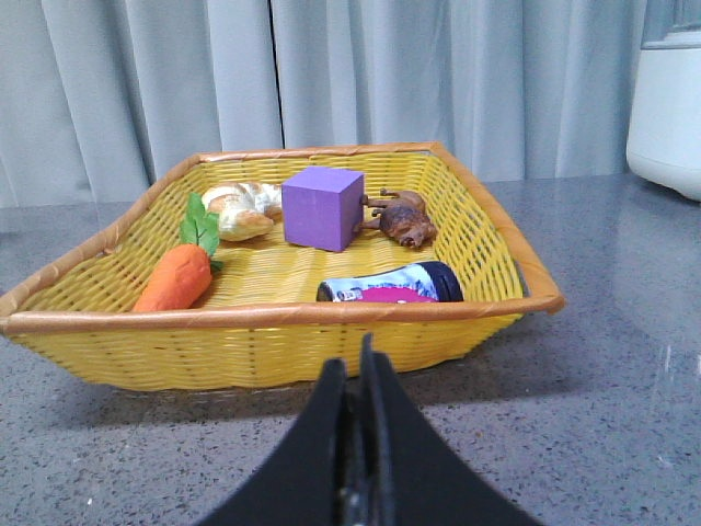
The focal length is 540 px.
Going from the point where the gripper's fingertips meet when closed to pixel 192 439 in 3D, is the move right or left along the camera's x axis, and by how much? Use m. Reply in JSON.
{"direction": "left", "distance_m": 0.081}

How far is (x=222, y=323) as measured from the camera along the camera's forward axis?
25.3 centimetres

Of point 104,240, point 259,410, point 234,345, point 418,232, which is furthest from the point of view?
point 418,232

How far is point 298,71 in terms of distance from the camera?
28.38 inches

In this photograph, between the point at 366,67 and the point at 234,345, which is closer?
the point at 234,345

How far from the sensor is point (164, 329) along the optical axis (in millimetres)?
257

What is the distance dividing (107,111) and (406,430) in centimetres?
76.4

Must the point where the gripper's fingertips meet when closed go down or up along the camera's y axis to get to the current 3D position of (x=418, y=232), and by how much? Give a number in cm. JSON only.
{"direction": "up", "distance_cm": 4.7}

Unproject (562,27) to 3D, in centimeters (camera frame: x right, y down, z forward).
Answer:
(27.4, -28.3, 69.4)

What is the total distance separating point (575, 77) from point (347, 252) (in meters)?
0.430

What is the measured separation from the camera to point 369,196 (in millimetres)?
603

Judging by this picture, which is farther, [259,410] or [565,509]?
[259,410]

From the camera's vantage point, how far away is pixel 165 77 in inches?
28.64

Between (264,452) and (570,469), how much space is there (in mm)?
139

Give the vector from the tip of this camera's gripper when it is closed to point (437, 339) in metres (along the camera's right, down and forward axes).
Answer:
(0.044, 0.014, 0.163)

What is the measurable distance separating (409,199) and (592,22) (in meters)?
0.379

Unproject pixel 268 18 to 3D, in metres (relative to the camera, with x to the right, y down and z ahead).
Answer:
(-0.101, -0.299, 0.698)

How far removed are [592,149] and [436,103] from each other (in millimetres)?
223

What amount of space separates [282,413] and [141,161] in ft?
1.924

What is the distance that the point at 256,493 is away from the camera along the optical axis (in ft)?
0.222

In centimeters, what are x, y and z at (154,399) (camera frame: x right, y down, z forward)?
(-10.9, 8.5, 30.8)

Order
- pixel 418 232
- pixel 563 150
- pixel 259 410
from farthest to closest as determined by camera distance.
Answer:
pixel 563 150 > pixel 418 232 > pixel 259 410

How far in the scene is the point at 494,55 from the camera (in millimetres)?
701

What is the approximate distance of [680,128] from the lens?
563mm

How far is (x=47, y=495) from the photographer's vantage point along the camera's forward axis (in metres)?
0.243

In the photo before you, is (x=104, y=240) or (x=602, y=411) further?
(x=104, y=240)

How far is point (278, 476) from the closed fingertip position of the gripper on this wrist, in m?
0.046
